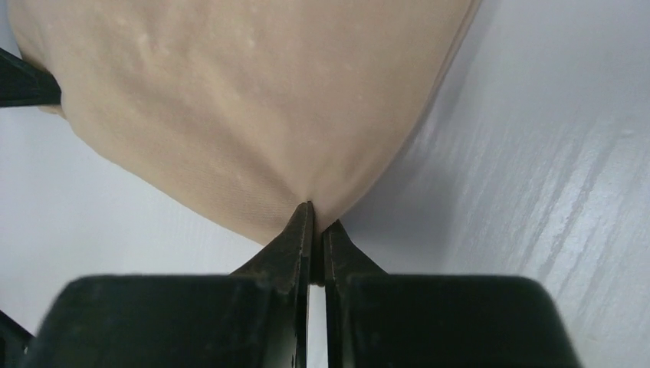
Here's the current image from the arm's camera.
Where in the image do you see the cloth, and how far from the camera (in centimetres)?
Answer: <246, 100>, 14.9 cm
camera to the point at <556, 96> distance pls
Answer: The depth is 11.2 cm.
